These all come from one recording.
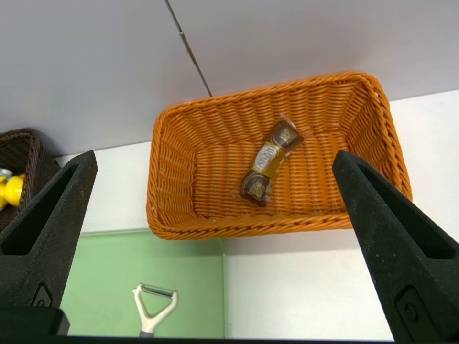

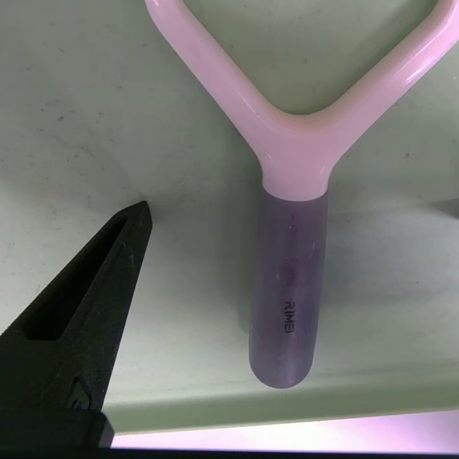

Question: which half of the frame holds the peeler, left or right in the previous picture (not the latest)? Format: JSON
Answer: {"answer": "left"}

